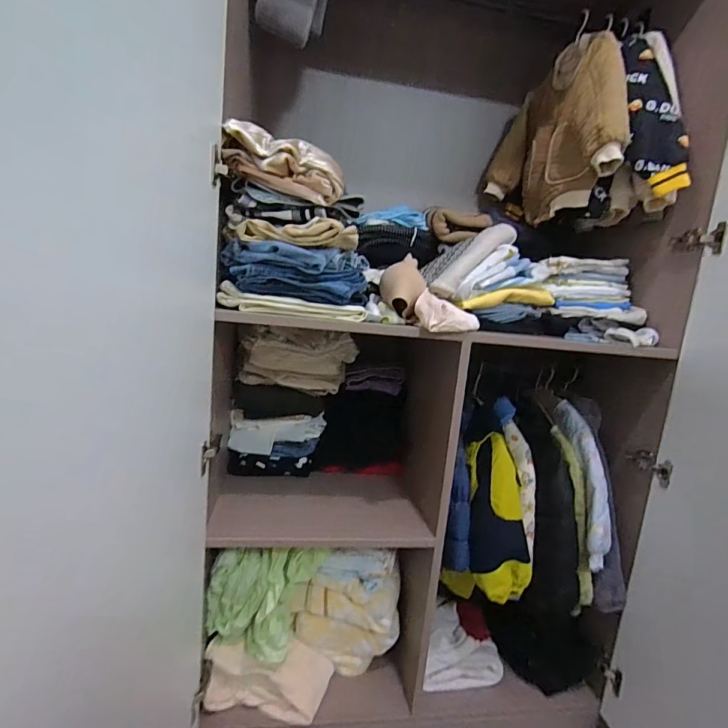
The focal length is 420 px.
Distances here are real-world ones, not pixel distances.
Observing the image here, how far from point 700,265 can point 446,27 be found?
97.6 cm

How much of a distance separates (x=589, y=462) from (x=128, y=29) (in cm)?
116.9

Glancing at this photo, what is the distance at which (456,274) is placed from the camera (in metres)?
0.878

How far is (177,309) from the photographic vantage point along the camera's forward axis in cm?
83.8

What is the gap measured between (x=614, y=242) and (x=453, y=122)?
1.925 ft

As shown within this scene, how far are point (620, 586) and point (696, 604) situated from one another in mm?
154

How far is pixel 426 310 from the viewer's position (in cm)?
77.4

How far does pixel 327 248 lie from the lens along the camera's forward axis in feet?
2.482

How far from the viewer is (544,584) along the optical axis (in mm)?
1049

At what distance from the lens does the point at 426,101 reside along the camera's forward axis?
4.089 feet

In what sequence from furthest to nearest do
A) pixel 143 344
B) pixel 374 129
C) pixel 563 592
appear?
pixel 374 129 > pixel 563 592 > pixel 143 344

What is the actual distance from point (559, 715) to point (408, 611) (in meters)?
0.426

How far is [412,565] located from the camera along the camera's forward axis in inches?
38.71

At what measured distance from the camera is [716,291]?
793 millimetres

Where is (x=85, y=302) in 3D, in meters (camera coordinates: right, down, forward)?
(-0.457, -0.101, 0.696)

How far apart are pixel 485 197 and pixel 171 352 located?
0.957 m

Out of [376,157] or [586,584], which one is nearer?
[586,584]

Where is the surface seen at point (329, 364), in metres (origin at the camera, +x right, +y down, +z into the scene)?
(-0.082, 0.002, 1.012)

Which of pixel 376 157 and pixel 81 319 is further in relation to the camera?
pixel 376 157

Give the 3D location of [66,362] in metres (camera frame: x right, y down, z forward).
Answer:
(-0.494, -0.002, 0.706)

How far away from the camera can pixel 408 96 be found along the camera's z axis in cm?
124.5

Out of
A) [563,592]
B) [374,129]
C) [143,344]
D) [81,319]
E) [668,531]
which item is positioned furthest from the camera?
[374,129]
